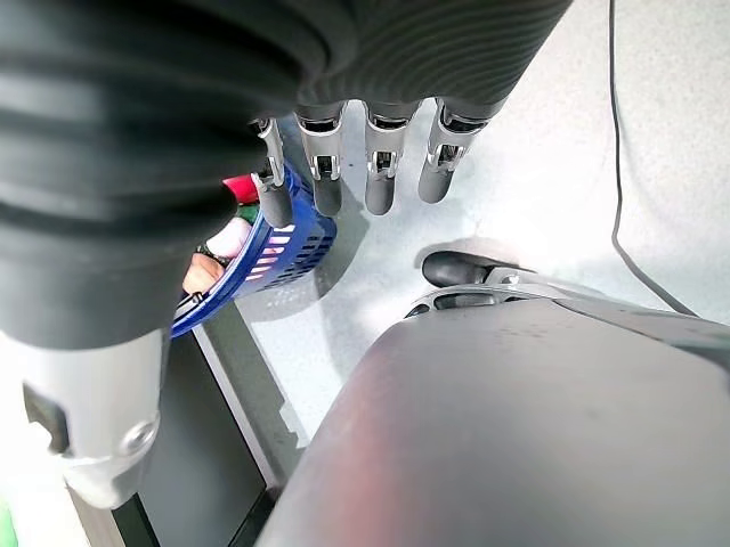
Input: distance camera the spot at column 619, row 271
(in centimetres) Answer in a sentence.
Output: Seen from the camera, the spot at column 619, row 271 lies at a depth of 54.5 cm.
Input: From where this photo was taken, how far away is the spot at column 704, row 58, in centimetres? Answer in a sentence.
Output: The spot at column 704, row 58 has a depth from the camera of 49.6 cm.
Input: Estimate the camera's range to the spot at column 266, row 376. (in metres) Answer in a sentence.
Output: The depth of the spot at column 266, row 376 is 0.732 m.
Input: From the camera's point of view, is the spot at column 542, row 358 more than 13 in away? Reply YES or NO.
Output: NO.
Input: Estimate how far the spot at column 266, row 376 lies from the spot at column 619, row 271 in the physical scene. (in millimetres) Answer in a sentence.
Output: Taking depth into account, the spot at column 619, row 271 and the spot at column 266, row 376 are 632 mm apart.
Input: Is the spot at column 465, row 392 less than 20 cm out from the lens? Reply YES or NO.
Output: YES.
